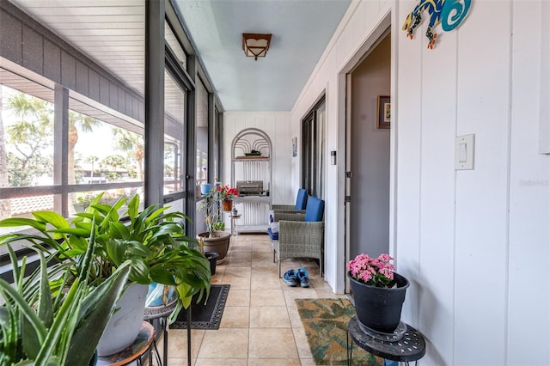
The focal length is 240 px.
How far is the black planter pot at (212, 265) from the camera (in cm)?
260.9
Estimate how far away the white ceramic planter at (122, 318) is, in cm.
74.3
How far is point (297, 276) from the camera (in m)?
2.514
